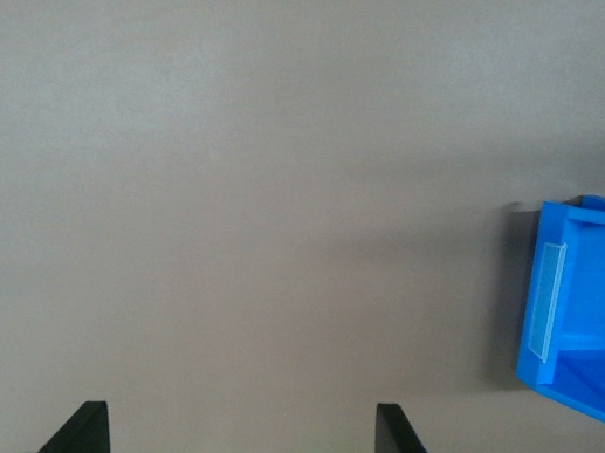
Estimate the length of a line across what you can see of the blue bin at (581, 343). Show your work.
Actual size ≈ 24.7 cm
Edge pixels: (579, 206), (579, 410)
Apparent size = 410 - 206 = 204 px
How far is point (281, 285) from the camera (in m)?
0.627
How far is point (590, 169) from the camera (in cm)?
56.3
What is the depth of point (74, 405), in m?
0.699
